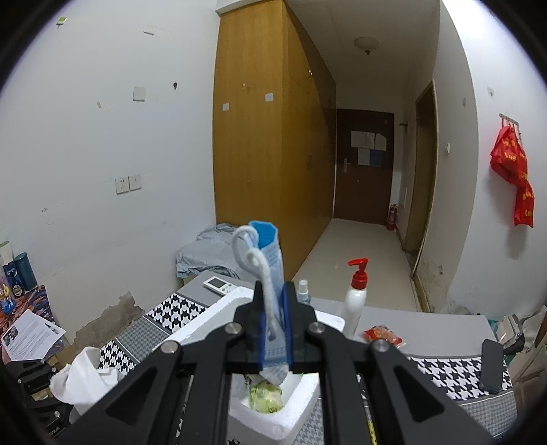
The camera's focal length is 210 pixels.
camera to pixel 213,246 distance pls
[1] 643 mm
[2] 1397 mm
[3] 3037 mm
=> 2
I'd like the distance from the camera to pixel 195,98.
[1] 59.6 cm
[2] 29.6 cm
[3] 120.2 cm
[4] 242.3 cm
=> 3
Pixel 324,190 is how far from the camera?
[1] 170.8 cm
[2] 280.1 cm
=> 2
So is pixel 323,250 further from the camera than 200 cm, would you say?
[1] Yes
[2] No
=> 1
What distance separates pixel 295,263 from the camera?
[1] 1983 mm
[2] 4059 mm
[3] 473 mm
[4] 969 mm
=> 1
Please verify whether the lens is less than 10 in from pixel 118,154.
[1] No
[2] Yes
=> 1
